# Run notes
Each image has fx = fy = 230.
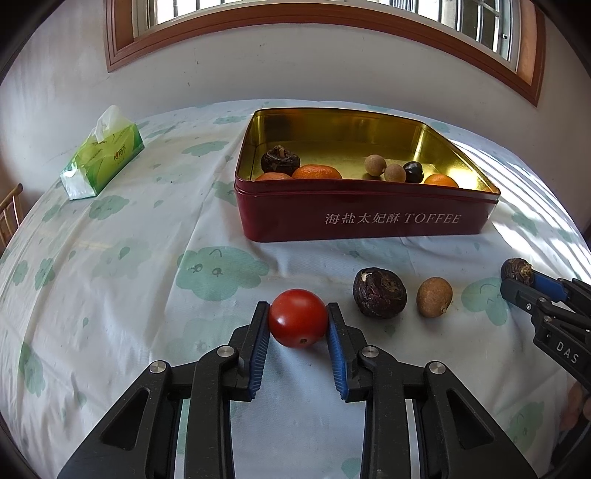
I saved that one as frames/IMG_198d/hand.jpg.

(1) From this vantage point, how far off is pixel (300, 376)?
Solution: 4.2 inches
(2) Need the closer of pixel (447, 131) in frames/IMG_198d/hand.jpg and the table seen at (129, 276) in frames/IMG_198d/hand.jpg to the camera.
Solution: The table seen at (129, 276) in frames/IMG_198d/hand.jpg
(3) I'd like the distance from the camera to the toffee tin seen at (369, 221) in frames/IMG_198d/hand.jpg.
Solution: 6.1 inches
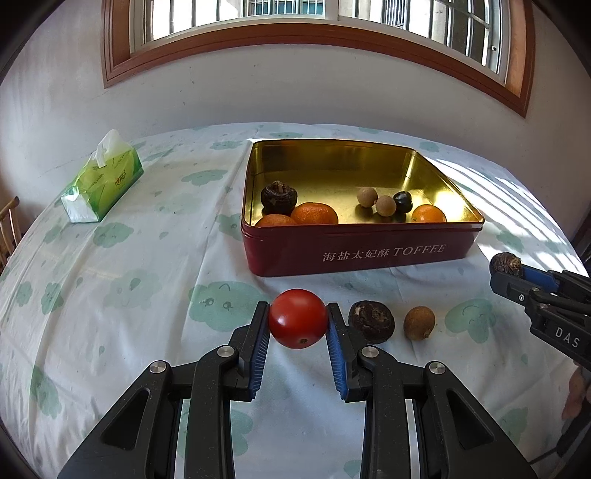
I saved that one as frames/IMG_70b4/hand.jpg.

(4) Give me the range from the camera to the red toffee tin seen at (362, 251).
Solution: 6.8 inches
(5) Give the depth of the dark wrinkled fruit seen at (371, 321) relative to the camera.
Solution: 5.3 inches
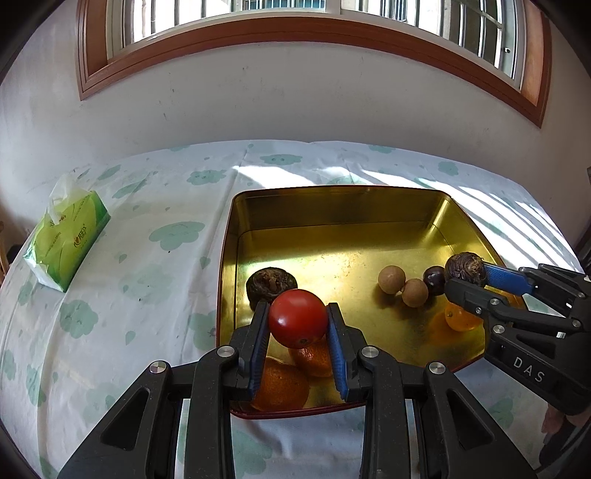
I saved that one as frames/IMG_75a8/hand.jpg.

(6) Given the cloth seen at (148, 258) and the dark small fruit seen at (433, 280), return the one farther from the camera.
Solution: The cloth
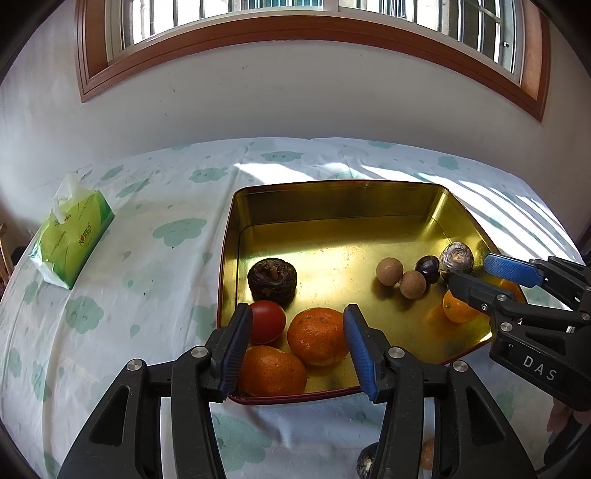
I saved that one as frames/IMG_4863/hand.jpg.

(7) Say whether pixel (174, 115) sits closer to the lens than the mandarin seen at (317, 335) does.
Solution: No
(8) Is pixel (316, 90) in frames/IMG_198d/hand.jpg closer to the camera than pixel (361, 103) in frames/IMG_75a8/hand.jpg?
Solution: No
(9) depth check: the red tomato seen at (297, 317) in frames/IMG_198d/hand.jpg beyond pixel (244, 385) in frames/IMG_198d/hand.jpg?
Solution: Yes
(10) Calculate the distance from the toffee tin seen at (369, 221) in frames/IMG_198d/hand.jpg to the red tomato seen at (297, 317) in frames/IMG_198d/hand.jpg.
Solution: 3.6 inches
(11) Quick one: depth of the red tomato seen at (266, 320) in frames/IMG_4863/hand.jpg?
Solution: 5.4 inches
